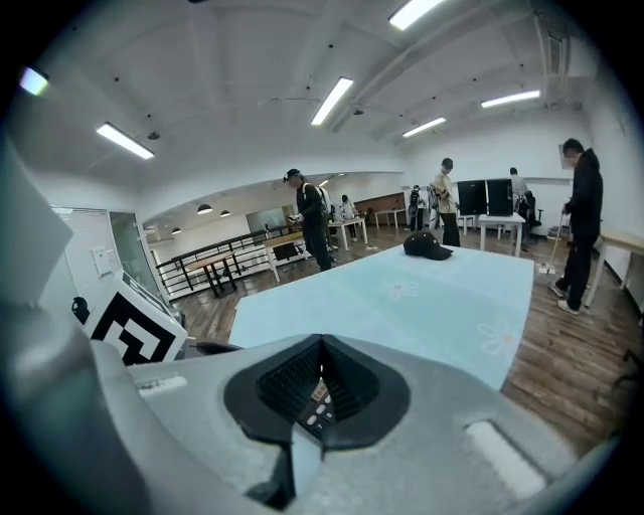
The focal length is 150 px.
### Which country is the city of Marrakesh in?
Marrakesh is in Morocco.

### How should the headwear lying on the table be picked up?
Pinch it gently by the brim so the crown doesn't get crushed.

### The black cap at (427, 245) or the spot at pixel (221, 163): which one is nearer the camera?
black cap at (427, 245)

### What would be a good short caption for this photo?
Gripper's view of a busy workroom

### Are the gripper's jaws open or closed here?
The jaws look closed or nearly closed, with their tips close together.

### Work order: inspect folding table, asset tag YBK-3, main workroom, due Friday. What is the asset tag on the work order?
YBK-3

